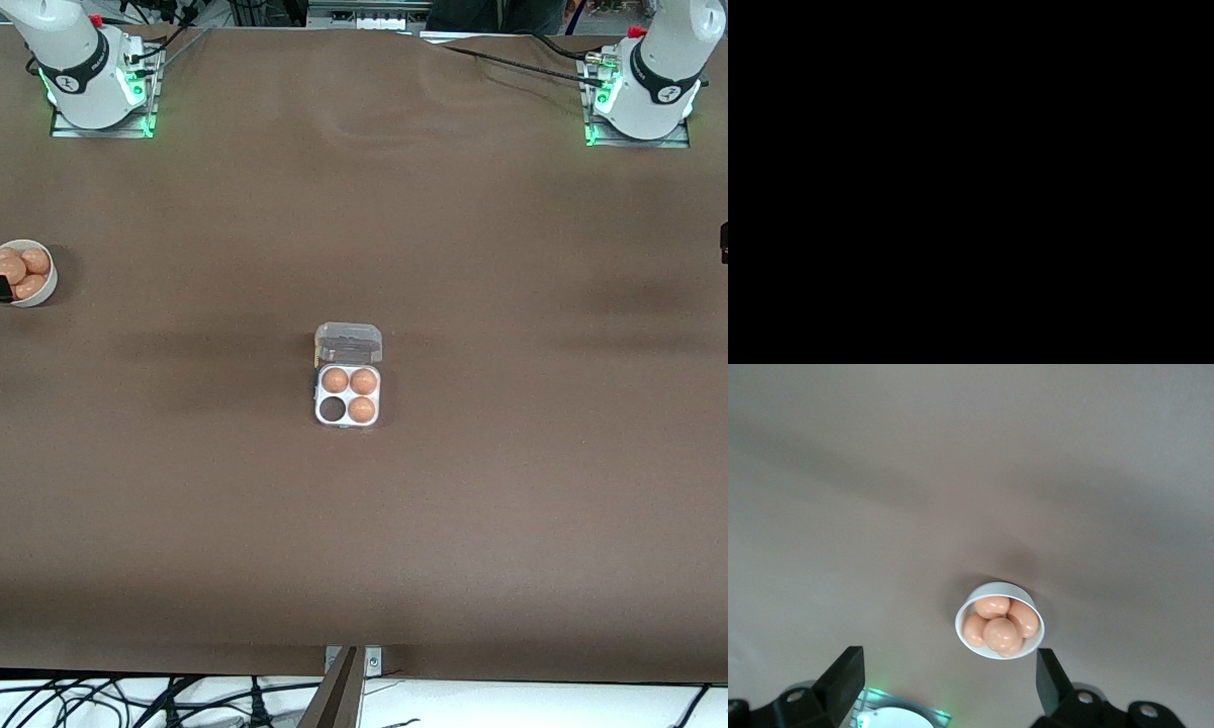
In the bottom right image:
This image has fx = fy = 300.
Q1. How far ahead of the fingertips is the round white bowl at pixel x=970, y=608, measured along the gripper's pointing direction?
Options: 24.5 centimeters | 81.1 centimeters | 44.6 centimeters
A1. 24.5 centimeters

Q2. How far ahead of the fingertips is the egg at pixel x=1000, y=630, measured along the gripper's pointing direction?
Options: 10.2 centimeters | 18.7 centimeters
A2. 18.7 centimeters

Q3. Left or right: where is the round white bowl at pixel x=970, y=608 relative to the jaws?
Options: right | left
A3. right

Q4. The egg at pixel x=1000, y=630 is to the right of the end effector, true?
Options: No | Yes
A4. Yes

